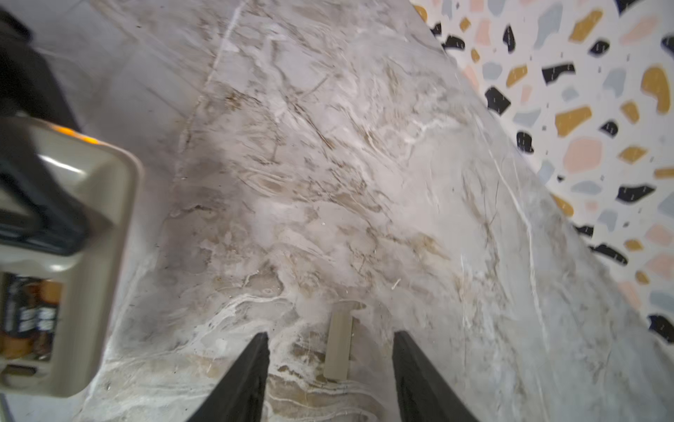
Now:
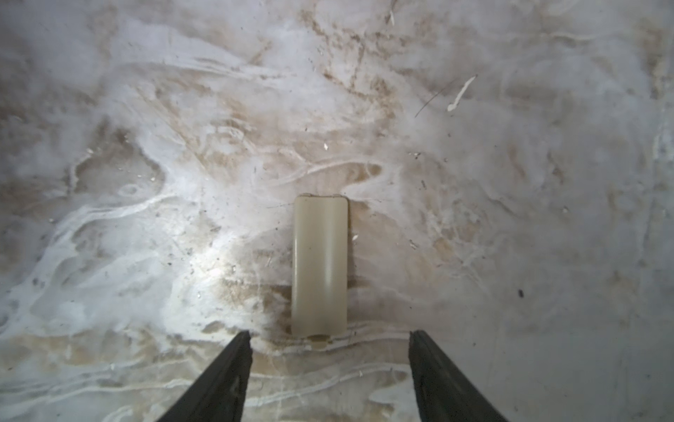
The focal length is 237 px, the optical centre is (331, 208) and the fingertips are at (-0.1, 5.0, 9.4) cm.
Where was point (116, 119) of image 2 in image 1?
[272, 261]
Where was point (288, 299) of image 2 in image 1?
[321, 359]
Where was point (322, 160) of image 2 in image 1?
[344, 297]
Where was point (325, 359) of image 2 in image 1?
[331, 400]
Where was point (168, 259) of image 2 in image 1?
[273, 326]
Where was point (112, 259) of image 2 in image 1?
[249, 321]
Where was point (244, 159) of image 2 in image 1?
[316, 289]
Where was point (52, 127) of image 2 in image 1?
[247, 258]
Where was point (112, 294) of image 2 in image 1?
[242, 339]
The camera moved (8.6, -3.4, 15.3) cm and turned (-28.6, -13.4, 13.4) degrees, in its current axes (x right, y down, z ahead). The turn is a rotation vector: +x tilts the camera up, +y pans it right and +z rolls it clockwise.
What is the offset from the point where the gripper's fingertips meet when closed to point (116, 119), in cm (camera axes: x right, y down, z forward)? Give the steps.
In image 1: (272, 261)
Lens distortion: small
Corrected for the turn = (272, 261) rotated by (28.6, 13.4, -13.4) degrees = (329, 146)
Shift in x = 329 - 116 = 213 px
Pixels from centre = 329 - 331 = -2 px
Depth = (focal length * move right - pixels from centre * move ahead) / shift = (237 * 8.6 - (-2) * 15.3) / 213 = (2038.2 - (-30.6)) / 213 = 2068.8 / 213 = 9.7 cm
Right of the camera: about -8.8 cm
Down from the camera: about -3.4 cm
Offset = (right, down, depth) - fingertips = (-8.8, -3.4, 9.7) - (-0.1, 5.0, 9.4) = (-8.7, -8.4, 0.3) cm
Would the fingertips close on that exact spot? no
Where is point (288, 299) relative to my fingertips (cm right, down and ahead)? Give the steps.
In image 1: (321, 359)
Lens distortion: small
Corrected for the turn = (321, 359) rotated by (28.6, 13.4, -13.4) degrees = (393, 219)
Shift in x = 393 - 288 = 105 px
Pixels from centre = 393 - 331 = 62 px
Depth = (focal length * move right - pixels from centre * move ahead) / shift = (237 * 8.6 - 62 * 15.3) / 105 = (2038.2 - 948.6) / 105 = 1089.6 / 105 = 10.4 cm
Right of the camera: about -1.9 cm
Down from the camera: about 3.7 cm
Offset = (right, down, depth) - fingertips = (-1.9, 3.7, 10.4) - (-0.1, 5.0, 9.4) = (-1.8, -1.3, 1.0) cm
Would the fingertips close on that exact spot? maybe
